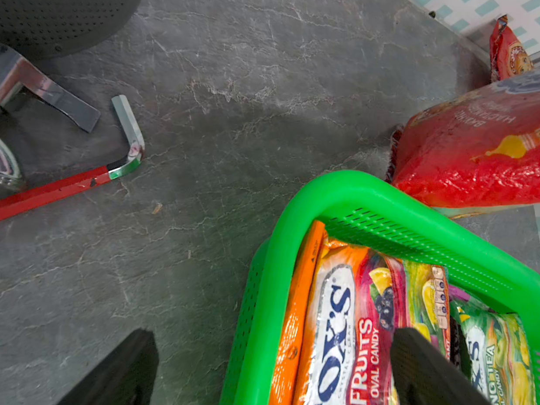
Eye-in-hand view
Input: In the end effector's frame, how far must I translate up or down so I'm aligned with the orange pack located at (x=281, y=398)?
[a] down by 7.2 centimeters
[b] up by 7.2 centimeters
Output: [a]
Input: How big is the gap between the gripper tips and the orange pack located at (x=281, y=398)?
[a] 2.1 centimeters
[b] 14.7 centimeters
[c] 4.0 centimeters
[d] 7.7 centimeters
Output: [d]
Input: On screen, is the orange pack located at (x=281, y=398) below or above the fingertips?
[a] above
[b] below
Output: [b]
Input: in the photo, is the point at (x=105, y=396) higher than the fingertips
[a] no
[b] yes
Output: [a]
